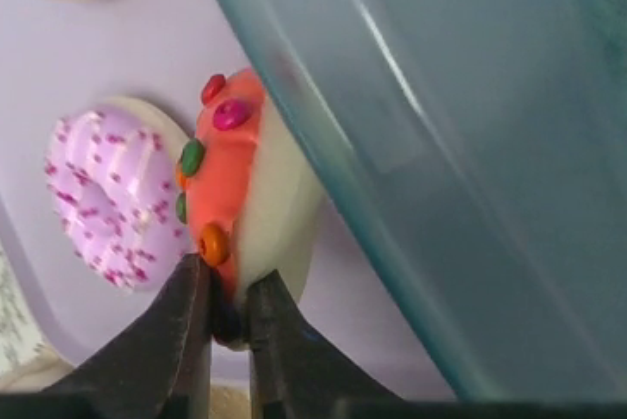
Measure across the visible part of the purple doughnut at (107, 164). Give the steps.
Real size ≈ 6.2 cm
Opposite edges: (94, 109), (140, 289)
Size in the image = √((140 − 94)² + (289 − 109)²) = 186 px
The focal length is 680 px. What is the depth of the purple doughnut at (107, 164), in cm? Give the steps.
Depth = focal length × real size ÷ size in the image = 680 × 6.2 ÷ 186 = 22.7 cm
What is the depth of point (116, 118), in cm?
21.0
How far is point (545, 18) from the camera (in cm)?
12.8
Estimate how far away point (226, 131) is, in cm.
13.9
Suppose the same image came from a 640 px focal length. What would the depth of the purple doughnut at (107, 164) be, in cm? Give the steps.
Depth = focal length × real size ÷ size in the image = 640 × 6.2 ÷ 186 = 21.3 cm
